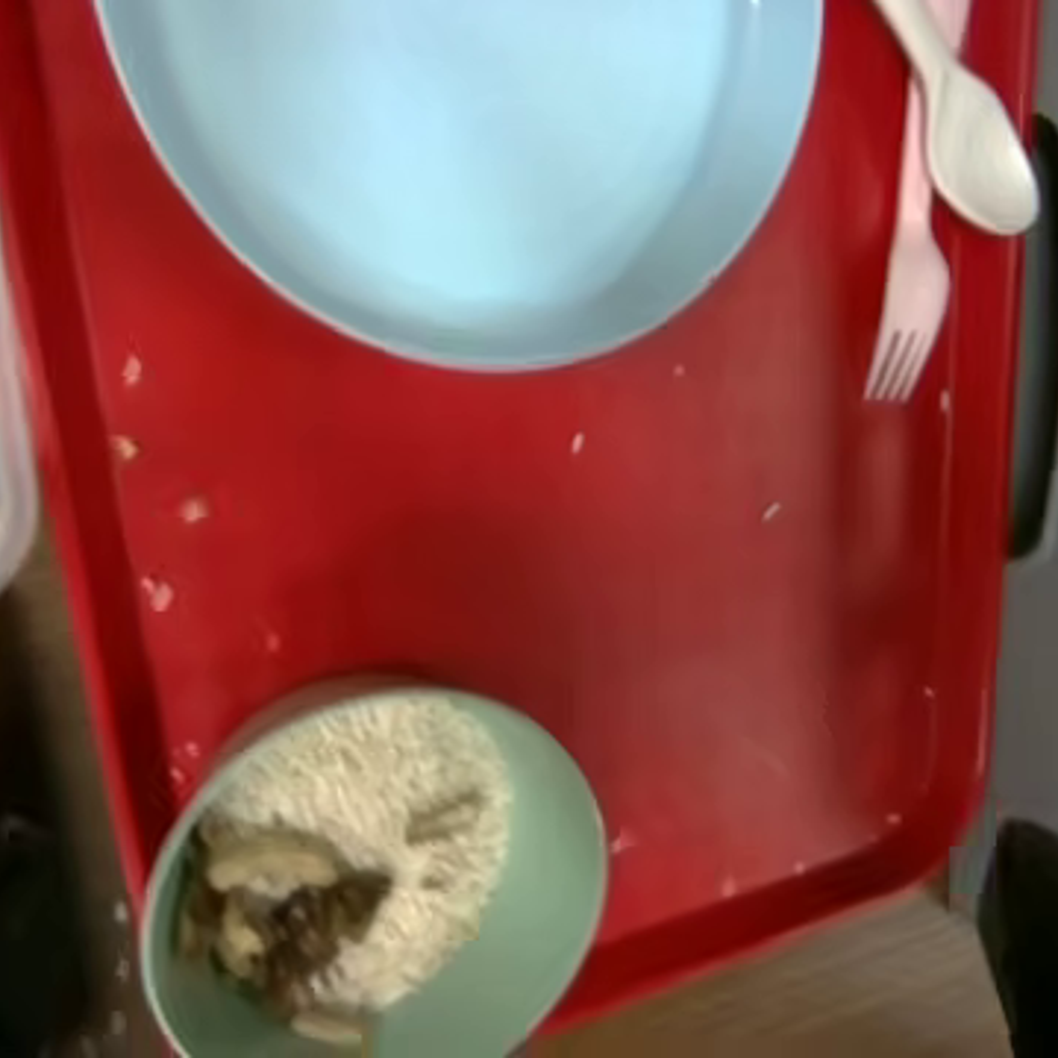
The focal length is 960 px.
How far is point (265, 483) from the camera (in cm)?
25.3
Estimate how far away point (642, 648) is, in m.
0.307
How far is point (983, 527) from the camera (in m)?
0.340
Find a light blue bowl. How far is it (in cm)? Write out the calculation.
Pixel: (483, 166)
Opposite edges: (177, 185), (780, 185)
Apparent span = 780 − 177 = 603 px
Actual span ≈ 16.1 cm
Depth = focal length × actual span / apparent span = 960 × 16.1 / 603 = 25.6 cm
